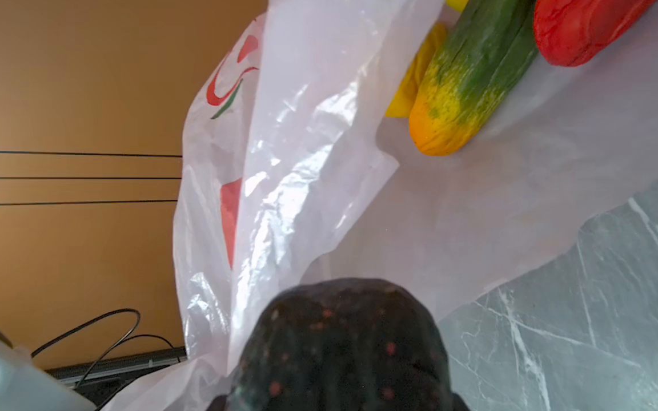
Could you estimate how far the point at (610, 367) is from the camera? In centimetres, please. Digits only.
19
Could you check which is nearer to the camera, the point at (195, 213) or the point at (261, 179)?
point at (261, 179)
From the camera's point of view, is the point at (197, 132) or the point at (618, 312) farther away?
point at (197, 132)
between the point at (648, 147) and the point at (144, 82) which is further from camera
point at (144, 82)
